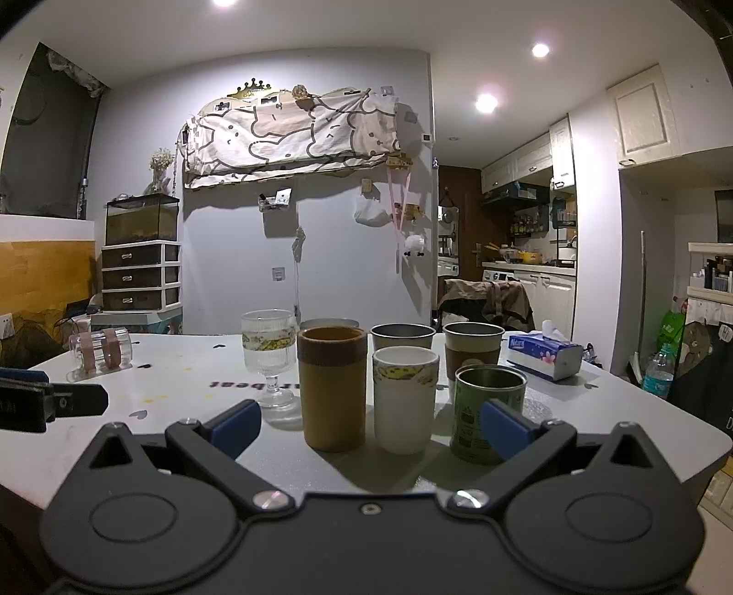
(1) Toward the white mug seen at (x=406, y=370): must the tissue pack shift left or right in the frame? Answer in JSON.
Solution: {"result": "left"}
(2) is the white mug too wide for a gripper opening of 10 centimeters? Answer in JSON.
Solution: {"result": false}
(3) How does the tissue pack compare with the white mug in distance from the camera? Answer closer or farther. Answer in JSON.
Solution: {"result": "farther"}
